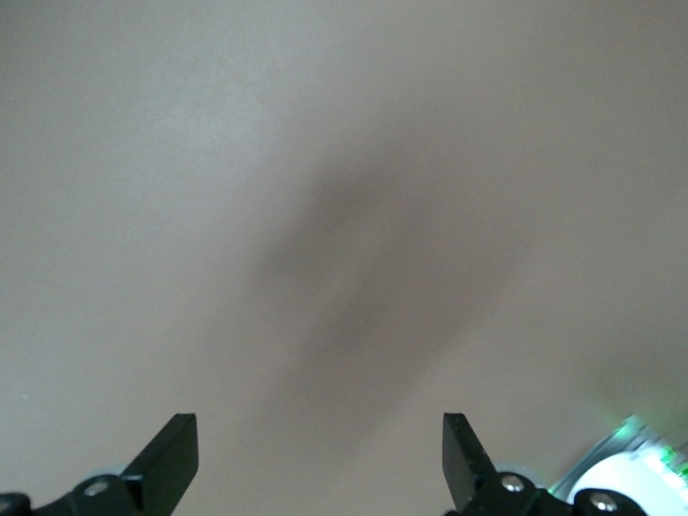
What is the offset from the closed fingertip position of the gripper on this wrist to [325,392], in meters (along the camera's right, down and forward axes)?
(-0.015, 0.088, 0.315)

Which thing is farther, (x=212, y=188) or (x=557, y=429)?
(x=557, y=429)

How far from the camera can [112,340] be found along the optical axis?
41.6cm

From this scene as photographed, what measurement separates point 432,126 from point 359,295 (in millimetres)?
188

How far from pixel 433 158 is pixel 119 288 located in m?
0.335

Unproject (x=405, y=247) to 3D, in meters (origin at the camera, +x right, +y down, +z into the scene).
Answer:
(0.062, -0.016, 0.444)

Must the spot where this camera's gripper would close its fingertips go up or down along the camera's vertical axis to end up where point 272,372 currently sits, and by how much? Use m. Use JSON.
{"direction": "down", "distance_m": 0.059}

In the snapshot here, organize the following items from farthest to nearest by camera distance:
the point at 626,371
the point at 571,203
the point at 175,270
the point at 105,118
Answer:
the point at 626,371 > the point at 571,203 > the point at 175,270 > the point at 105,118

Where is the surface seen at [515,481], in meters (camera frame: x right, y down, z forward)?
(0.042, 0.054, 0.102)

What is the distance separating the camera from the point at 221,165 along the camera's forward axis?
386 mm

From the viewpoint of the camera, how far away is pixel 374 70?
0.385 m

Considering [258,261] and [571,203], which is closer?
[258,261]

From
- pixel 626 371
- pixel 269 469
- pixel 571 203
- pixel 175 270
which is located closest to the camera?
pixel 175 270

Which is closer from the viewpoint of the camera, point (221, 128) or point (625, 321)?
point (221, 128)

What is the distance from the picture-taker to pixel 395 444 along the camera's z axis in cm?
51.9

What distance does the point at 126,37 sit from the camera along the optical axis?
1.123 feet

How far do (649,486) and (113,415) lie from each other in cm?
66.4

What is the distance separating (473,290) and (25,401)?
0.486m

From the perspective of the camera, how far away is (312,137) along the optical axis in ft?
1.290

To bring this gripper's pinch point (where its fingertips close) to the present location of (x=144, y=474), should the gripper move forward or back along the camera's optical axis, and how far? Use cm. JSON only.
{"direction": "back", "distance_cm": 5.1}

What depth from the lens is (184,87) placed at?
0.361 m

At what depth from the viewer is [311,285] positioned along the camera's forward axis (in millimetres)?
437

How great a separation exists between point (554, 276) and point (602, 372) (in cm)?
16.9

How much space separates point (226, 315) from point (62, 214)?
0.174m

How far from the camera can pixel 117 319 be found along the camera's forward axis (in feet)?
1.351

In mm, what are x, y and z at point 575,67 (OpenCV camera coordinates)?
(231, -198, 418)

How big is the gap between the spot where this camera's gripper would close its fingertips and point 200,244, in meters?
0.285
